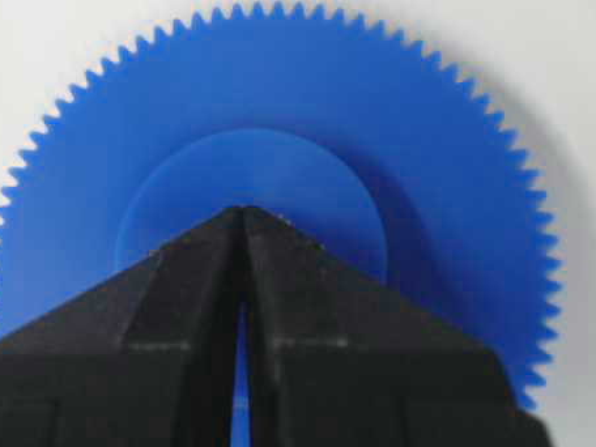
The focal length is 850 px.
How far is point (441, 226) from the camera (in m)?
0.168
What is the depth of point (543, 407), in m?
0.171
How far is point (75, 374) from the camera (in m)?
0.083
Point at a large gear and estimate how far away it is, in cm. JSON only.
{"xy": [298, 82], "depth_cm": 17.1}
